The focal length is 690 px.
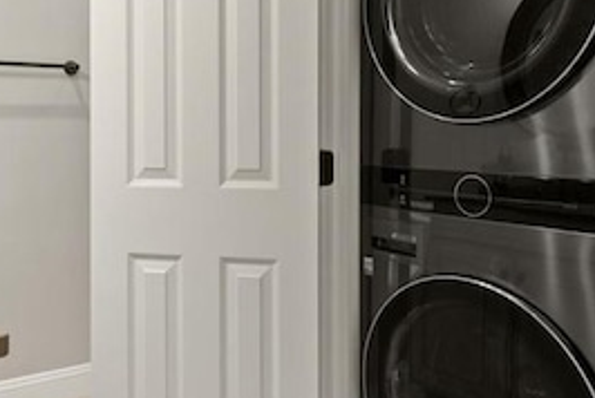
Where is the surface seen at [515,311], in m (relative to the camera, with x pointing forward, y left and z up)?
(1.37, -0.39, -0.20)

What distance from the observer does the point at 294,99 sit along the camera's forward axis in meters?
1.64

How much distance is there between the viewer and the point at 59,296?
275 cm

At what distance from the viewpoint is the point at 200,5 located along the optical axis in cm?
164

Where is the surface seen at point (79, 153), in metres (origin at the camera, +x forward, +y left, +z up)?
(2.71, 0.89, 0.19)

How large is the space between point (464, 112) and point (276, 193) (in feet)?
1.63

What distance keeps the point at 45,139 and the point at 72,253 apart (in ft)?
1.57

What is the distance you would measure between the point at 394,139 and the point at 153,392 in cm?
88

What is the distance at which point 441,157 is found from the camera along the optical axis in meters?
1.48

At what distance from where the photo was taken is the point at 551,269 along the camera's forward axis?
1.30 metres

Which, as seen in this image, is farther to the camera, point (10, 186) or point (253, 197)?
point (10, 186)

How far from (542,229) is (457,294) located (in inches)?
9.6

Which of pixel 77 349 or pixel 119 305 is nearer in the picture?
pixel 119 305

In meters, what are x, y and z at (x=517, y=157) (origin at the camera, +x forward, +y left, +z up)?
(1.34, -0.40, 0.08)

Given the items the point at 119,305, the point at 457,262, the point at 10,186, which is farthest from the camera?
the point at 10,186

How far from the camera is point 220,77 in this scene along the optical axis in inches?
65.7

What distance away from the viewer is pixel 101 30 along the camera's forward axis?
1.70 metres

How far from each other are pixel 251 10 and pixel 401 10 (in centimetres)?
36

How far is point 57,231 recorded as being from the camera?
2.70 meters

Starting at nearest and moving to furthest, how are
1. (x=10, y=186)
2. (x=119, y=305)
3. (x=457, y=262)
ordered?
(x=457, y=262) < (x=119, y=305) < (x=10, y=186)

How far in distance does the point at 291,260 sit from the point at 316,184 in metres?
0.19

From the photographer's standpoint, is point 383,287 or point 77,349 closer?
point 383,287

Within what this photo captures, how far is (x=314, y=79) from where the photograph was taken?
1621 mm
